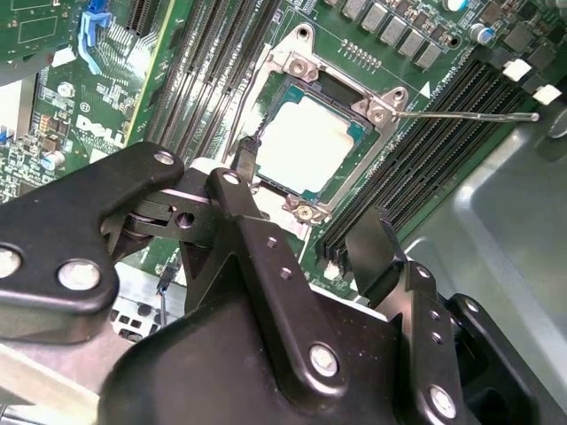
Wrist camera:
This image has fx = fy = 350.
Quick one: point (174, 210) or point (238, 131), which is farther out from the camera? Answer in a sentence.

Of point (238, 131) and point (174, 210), the one sitting further away is point (238, 131).

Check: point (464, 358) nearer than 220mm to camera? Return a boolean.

True

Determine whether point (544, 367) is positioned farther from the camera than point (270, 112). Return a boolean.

False

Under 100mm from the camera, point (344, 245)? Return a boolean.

False

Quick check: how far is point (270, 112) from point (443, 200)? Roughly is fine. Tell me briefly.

The real-world distance between point (270, 112) and point (443, 200) is approximately 115mm.

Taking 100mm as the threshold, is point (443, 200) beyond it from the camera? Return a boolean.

True

